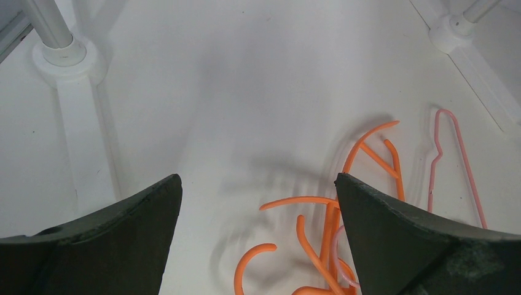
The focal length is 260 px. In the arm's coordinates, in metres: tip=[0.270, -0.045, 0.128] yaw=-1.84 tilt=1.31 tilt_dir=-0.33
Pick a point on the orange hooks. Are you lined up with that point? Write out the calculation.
Orange hooks: pixel (301, 232)
Spot straight below the gripper: (234, 216)
Gap right in the image ~ 0.062 m
Gap up in the image ~ -0.016 m
Image right, in the arm's axes = (cos(yaw), sin(yaw)) = (cos(-1.84), sin(-1.84)) = (-0.266, -0.964)
Image up, in the arm's axes = (-sin(yaw), cos(yaw)) = (0.964, -0.266)
Move = gap right * image right + gap up * image up = 0.062 * (-0.266, -0.964) + (-0.016) * (0.964, -0.266) = (-0.032, -0.056) m
Target = tip + move = (0.270, -0.045) + (-0.032, -0.056) = (0.238, -0.101) m
Length of the move = sqrt((-0.032)**2 + (-0.056)**2) = 0.064 m
Lined up (within 0.02 m)? 0.064 >= 0.02, so no
